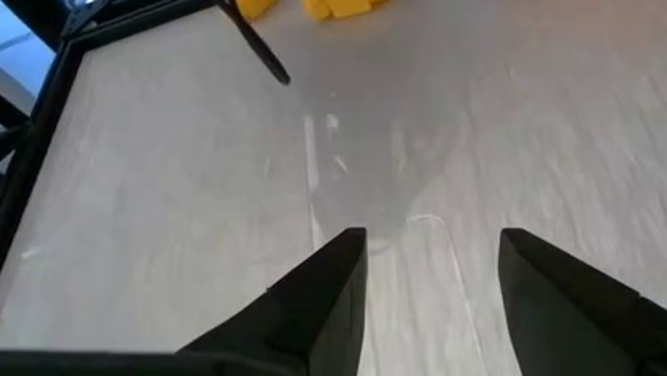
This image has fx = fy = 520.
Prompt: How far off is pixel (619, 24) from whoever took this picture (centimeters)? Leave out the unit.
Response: 37.7

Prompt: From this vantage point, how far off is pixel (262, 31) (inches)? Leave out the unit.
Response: 21.2

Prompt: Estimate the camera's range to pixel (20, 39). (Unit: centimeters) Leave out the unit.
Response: 268.6

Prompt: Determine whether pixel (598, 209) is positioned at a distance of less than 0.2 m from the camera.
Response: No.

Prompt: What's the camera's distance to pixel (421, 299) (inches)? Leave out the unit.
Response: 12.5

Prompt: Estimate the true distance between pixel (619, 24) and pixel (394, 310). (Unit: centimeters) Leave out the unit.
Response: 27.5

